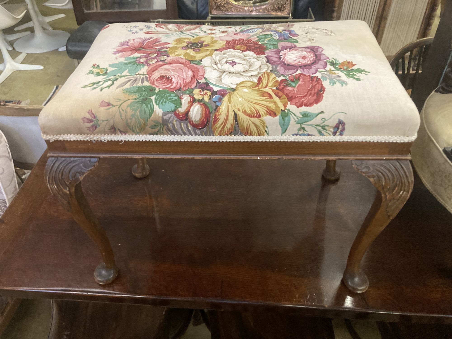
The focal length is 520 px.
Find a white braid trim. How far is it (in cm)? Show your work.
Position in the image: (234, 139)
Edge pixels: (44, 136), (413, 139)
Apparent span = √((413 - 44)² + (139 - 136)²) = 369 px
Actual span ≈ 54.2 cm
Distance from the camera = focal length × actual span / apparent span = 520 × 54.2 / 369 = 76.4 cm
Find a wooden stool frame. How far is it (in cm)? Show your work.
Position in the image: (362, 157)
Edge pixels: (45, 173), (411, 184)
Apparent span = √((411 - 45)² + (184 - 173)²) = 366 px
Actual span ≈ 56.2 cm
Distance from the camera = focal length × actual span / apparent span = 520 × 56.2 / 366 = 79.8 cm
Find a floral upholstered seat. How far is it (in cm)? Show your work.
Position in the image: (231, 85)
Edge pixels: (47, 104), (400, 85)
Apparent span = √((400 - 47)² + (104 - 85)²) = 354 px
Actual span ≈ 52.6 cm
Distance from the camera = focal length × actual span / apparent span = 520 × 52.6 / 354 = 77.3 cm
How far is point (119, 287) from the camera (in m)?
0.982
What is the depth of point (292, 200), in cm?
116.3
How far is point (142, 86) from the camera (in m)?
0.778
